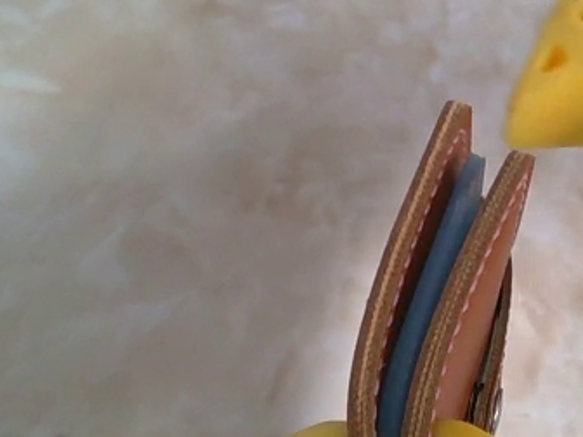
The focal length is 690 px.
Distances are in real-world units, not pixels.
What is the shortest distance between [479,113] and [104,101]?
18.7 centimetres

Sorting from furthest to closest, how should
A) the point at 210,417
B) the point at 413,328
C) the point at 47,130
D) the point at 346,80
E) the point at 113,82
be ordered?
the point at 346,80 > the point at 113,82 > the point at 47,130 > the point at 210,417 > the point at 413,328

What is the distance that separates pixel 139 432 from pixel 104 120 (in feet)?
0.326

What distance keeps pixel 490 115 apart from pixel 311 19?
104mm

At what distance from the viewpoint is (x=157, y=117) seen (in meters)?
0.239

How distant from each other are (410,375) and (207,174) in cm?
16.3

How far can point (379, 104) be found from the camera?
0.300 m

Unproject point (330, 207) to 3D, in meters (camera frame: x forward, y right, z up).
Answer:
(0.257, 0.015, 0.004)

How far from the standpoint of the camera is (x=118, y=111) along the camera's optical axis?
0.233 m

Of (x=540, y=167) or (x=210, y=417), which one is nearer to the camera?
(x=210, y=417)

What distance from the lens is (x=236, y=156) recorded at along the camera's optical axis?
0.247 meters

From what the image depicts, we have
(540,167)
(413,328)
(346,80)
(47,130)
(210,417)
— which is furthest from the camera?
(540,167)

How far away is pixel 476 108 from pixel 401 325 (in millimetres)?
269

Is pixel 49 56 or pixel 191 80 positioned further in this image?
pixel 191 80

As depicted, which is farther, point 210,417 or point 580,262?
point 580,262

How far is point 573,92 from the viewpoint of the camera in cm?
13.1

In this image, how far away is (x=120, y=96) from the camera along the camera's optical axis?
23.6 centimetres

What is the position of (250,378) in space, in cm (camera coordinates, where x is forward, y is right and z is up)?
(20.8, -1.2, -4.8)

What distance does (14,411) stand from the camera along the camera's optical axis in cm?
17.6

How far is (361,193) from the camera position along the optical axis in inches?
10.55

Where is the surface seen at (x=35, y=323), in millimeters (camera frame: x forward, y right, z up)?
(188, -66, -27)

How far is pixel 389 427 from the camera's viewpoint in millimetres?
81

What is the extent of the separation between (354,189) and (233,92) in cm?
5.9
